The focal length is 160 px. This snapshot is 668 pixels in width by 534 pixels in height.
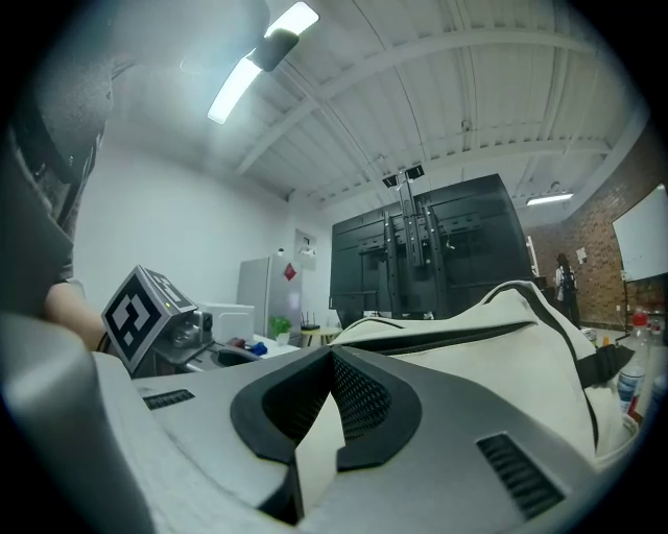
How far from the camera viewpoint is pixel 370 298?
910mm

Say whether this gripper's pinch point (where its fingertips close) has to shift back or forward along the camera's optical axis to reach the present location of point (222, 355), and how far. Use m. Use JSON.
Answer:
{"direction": "forward", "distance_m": 0.033}

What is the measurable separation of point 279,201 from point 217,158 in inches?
44.73

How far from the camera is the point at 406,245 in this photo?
754 mm

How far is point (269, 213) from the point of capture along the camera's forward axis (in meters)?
2.224

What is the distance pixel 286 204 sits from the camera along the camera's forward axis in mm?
2507

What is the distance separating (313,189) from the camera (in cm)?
257.4

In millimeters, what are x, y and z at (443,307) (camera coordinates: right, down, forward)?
(449, 167, 566)

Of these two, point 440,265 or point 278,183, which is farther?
point 278,183

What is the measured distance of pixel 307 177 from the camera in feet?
7.575

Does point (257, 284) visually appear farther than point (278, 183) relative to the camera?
No

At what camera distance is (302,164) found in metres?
2.030

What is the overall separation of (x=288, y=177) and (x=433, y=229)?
7.753 ft

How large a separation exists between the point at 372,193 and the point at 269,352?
8.309 ft

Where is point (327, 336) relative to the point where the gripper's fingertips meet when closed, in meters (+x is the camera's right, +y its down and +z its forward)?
(-0.081, 0.837, 1.812)

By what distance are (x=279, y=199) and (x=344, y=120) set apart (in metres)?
1.533

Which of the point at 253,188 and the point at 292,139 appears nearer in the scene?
the point at 292,139

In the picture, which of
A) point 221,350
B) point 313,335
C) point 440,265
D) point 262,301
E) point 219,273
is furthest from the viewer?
point 313,335

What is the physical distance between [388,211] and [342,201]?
72.48 inches

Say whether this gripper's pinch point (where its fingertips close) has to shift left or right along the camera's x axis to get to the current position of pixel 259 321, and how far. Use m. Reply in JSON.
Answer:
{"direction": "left", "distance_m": 0.711}

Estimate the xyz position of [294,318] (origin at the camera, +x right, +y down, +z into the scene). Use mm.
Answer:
(-433, 572, 1667)

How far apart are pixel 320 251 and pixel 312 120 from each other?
196.8 centimetres

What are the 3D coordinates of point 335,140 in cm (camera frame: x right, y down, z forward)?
(1.8, -159.4, 167.4)

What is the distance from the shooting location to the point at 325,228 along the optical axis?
2991mm

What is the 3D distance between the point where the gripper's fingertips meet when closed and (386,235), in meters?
0.780

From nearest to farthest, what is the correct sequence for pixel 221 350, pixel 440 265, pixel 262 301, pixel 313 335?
pixel 221 350 → pixel 440 265 → pixel 262 301 → pixel 313 335

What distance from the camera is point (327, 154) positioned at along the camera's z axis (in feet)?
6.211
